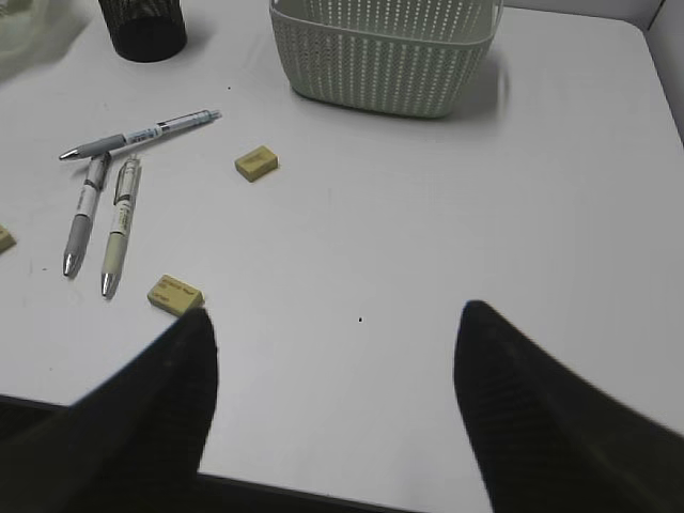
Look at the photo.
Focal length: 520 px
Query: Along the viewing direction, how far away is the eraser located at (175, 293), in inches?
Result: 14.6 in
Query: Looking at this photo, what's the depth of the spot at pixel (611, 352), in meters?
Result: 0.367 m
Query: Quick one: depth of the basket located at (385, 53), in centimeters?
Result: 45.2 cm
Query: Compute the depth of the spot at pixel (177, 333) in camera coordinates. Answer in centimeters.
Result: 10.2 cm
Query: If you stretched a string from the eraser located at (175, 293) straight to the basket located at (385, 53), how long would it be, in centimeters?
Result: 26.2 cm
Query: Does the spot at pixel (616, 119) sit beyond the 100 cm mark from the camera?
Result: no
